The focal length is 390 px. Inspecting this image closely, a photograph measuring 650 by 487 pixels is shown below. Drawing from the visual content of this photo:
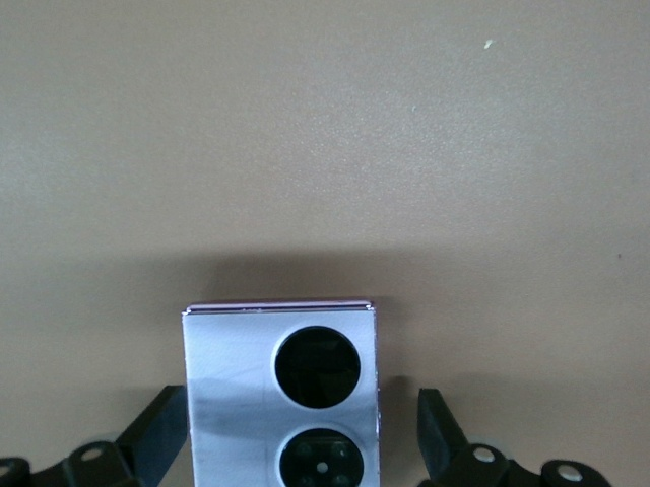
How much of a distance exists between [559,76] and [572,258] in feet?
0.23

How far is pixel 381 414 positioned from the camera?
162 millimetres

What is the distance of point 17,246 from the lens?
160 mm

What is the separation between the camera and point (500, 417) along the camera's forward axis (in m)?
0.16

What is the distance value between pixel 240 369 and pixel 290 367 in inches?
0.76

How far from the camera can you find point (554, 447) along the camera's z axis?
6.27 inches

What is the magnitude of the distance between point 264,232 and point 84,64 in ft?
0.32

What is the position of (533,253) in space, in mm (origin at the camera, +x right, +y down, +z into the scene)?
(81, 2, 153)

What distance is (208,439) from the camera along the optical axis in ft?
0.48

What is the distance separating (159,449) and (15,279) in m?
0.10

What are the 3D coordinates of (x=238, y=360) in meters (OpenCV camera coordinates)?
(-0.033, 0.042, 0.146)

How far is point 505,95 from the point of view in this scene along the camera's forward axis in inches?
5.87

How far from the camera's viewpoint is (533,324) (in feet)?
0.51

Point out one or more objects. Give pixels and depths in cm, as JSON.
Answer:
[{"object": "lavender-white phone", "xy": [281, 395], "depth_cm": 14.6}]

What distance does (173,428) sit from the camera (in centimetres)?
13.9
